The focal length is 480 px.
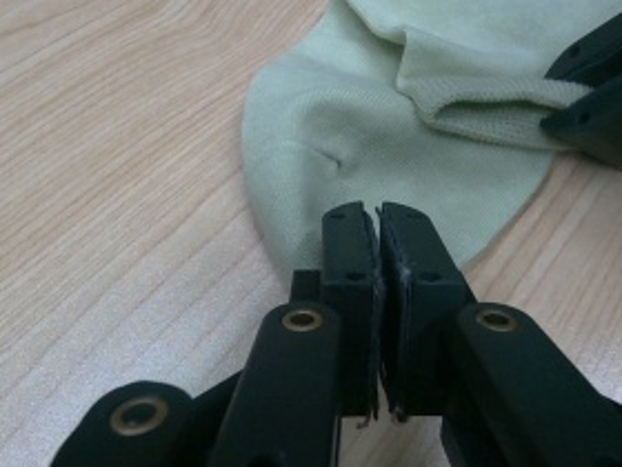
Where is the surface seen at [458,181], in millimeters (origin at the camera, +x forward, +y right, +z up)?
(110, 34, 12)

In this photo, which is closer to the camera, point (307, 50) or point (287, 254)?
point (287, 254)

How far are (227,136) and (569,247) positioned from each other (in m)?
0.09

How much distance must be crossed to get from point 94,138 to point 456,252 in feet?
0.34

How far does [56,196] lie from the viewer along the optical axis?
12.9 centimetres

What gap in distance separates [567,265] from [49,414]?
0.395 feet

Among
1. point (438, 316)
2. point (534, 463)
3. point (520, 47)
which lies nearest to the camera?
point (534, 463)

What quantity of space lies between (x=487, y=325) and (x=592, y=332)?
52 millimetres

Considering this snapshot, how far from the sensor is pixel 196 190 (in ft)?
0.42

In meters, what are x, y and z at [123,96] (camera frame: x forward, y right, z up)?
(0.143, -0.055, 0.040)

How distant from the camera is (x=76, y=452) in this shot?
0.05 metres

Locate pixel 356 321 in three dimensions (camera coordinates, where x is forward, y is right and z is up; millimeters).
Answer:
(75, 7, -14)

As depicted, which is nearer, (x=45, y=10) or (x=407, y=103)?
(x=407, y=103)

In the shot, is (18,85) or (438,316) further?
(18,85)

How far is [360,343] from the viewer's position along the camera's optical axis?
75 millimetres

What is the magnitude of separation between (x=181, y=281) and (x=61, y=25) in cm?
10.3

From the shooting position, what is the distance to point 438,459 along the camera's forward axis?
95 mm

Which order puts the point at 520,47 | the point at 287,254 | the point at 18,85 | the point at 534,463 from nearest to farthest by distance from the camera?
the point at 534,463 → the point at 287,254 → the point at 520,47 → the point at 18,85

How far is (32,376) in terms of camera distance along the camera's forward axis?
109 mm

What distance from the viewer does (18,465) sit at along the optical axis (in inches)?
3.97

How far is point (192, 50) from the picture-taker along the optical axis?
150 mm

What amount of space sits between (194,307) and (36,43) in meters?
0.11

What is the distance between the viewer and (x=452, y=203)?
10.5 cm
